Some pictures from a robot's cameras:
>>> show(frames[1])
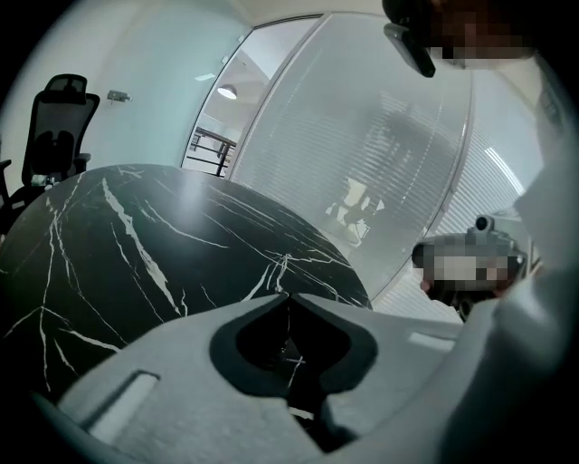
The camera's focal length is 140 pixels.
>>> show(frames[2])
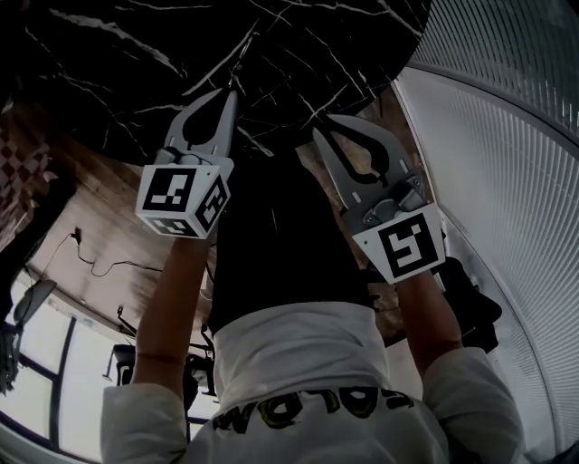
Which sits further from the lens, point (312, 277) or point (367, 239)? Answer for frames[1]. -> point (367, 239)
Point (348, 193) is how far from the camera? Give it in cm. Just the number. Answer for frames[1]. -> 58.5
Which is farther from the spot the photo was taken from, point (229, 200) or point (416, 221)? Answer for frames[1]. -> point (416, 221)
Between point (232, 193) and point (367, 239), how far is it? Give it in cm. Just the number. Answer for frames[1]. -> 60.1
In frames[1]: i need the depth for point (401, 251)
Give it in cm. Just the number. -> 51.0
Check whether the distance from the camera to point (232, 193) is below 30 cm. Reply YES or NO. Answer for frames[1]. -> NO.
